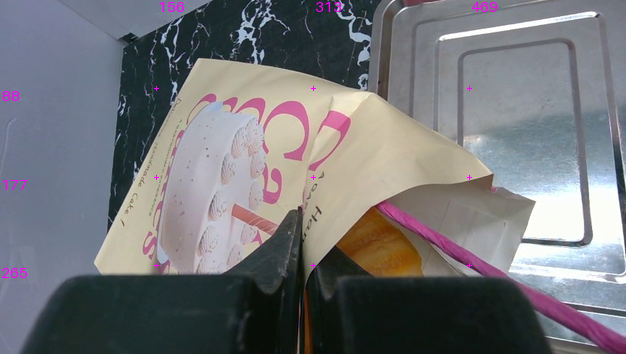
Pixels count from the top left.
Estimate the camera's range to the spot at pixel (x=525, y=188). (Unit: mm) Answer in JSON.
{"estimate_mm": 253}
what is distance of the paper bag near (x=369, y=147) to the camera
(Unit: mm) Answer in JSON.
{"estimate_mm": 119}
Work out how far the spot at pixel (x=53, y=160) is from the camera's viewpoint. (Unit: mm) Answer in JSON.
{"estimate_mm": 432}
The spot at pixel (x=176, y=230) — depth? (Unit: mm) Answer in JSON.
{"estimate_mm": 209}
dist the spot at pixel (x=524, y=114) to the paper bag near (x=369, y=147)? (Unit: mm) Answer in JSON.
{"estimate_mm": 225}
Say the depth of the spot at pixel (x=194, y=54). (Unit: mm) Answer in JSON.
{"estimate_mm": 463}
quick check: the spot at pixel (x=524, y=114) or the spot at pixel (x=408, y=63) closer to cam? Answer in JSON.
{"estimate": "spot at pixel (x=524, y=114)"}
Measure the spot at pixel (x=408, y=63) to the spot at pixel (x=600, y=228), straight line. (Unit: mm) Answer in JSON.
{"estimate_mm": 211}
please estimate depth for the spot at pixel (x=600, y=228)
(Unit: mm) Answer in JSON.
{"estimate_mm": 228}
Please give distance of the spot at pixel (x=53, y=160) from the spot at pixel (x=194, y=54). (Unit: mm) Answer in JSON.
{"estimate_mm": 243}
